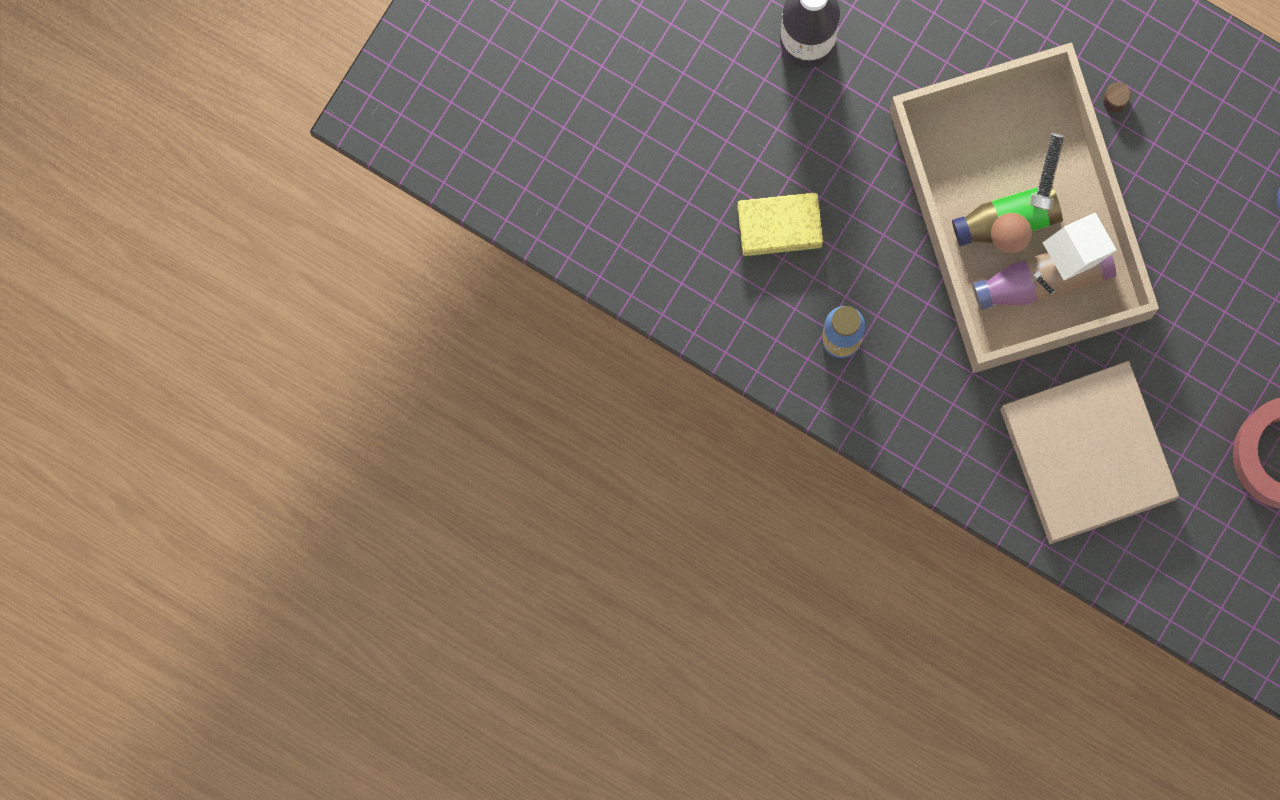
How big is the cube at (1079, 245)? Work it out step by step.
Physical size ≈ 6.3 cm
Edges: (1053, 261), (1105, 231)
Apparent size = √((1105 − 1053)² + (261 − 231)²) = 60 px
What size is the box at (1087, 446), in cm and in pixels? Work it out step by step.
Physical size ≈ 15.6 cm
Edges: (1064, 383), (1114, 521)
Apparent size = √((1114 − 1064)² + (521 − 383)²) = 147 px
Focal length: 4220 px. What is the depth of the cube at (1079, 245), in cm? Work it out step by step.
Depth = focal length × physical size / apparent size = 4220 × 6.3 / 60 = 443.1 cm
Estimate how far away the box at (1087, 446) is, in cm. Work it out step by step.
Depth = focal length × physical size / apparent size = 4220 × 15.6 / 147 = 447.8 cm
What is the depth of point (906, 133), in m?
4.49
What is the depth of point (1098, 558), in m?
4.50
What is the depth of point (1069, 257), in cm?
444.7
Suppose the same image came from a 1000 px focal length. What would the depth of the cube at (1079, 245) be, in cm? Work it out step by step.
Depth = focal length × physical size / apparent size = 1000 × 6.3 / 60 = 105.0 cm
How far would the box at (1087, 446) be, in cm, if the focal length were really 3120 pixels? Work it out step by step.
Depth = focal length × physical size / apparent size = 3120 × 15.6 / 147 = 331.1 cm
